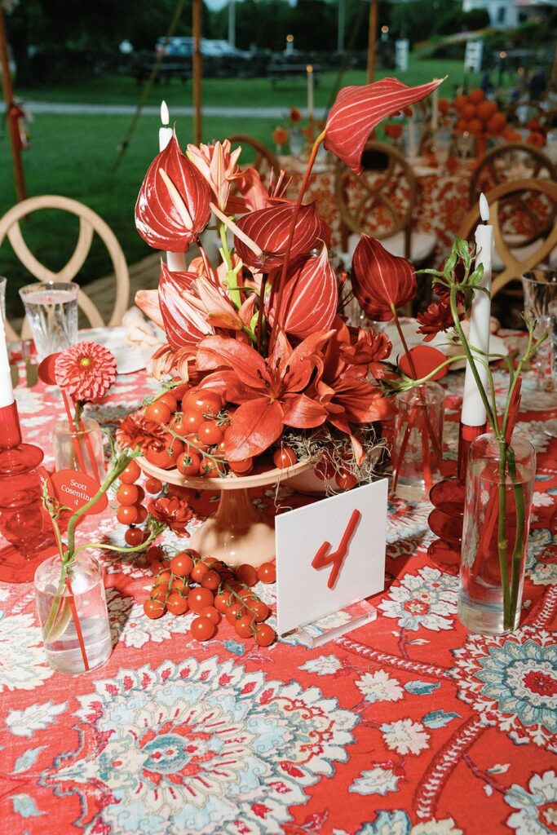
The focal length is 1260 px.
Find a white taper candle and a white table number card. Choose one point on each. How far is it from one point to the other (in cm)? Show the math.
White taper candle: pixel (479, 320), depth ~ 133.6 cm
White table number card: pixel (329, 555), depth ~ 126.9 cm
Difference in the image plane ~ 29.1 cm
Depth difference = 133.6 - 126.9 = 6.7 cm
Straight-line distance = sqrt(difference in the image plane**2 + depth difference**2) = sqrt(29.1**2 + 6.7**2) = 29.9 cm
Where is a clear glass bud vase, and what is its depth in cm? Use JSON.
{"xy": [495, 534], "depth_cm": 122.5}
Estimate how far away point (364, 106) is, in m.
1.152
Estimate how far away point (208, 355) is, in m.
1.246
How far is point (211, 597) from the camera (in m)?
1.298
